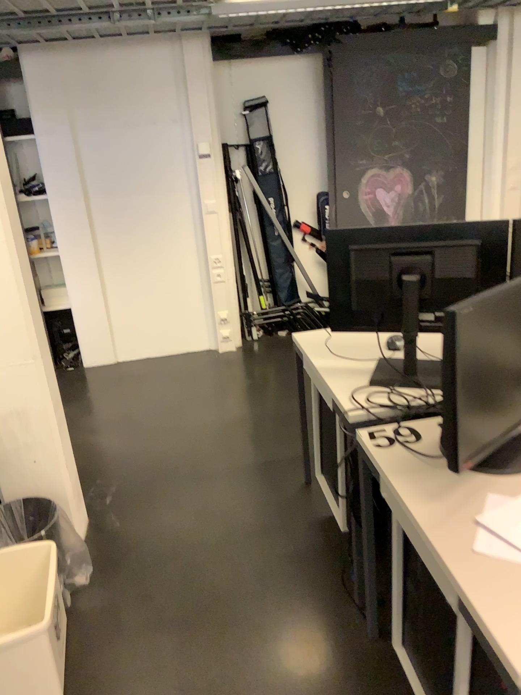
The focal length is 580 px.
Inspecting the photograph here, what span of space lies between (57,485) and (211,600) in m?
0.74

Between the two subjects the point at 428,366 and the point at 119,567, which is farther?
the point at 119,567

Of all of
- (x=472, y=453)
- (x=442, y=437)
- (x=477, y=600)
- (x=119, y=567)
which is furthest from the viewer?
(x=119, y=567)

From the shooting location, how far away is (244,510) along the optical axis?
8.22 feet

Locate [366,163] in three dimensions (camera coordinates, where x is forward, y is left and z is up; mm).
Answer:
(4246, -789, 1304)

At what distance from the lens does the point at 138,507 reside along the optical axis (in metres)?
2.58

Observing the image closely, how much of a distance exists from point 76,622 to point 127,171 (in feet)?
9.63

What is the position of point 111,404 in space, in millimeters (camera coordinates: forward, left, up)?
(3670, 944, -412)

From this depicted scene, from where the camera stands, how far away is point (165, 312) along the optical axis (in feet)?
14.3

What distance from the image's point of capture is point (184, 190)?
4062 millimetres

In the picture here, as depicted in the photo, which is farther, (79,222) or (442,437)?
(79,222)

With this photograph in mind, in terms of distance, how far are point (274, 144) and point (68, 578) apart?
341cm

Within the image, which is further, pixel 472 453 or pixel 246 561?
pixel 246 561

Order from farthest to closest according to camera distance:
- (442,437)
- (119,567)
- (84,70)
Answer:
(84,70) → (119,567) → (442,437)

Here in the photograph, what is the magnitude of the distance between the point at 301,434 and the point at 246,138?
8.48ft

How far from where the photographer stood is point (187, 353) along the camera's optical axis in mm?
4449

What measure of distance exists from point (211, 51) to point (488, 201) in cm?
235

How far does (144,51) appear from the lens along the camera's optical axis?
3.74m

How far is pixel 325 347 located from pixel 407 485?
96 centimetres

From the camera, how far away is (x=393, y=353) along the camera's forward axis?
2084 millimetres

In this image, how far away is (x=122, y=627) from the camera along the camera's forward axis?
1.95 meters

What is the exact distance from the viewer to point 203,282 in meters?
4.32

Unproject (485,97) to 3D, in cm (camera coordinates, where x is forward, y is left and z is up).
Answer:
(422, -166, 177)
